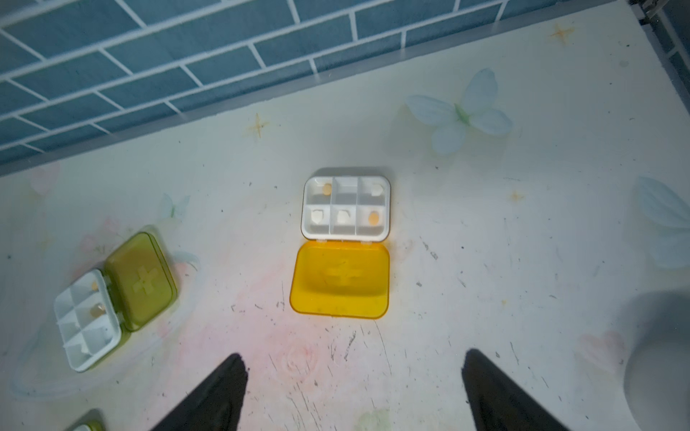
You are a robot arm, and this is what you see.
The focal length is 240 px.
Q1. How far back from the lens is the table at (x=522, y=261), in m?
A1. Estimated at 0.244 metres.

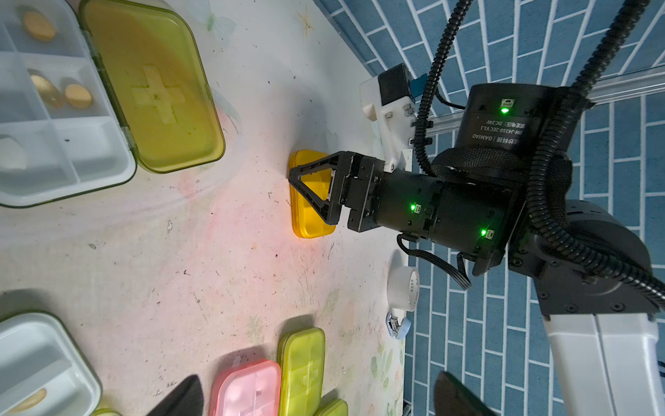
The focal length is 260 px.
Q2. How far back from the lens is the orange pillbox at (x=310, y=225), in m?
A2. Estimated at 0.308 metres.

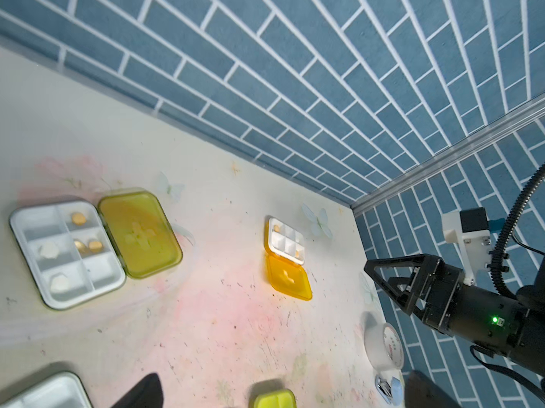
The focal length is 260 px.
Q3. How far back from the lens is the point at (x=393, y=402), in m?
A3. Estimated at 0.514 metres.

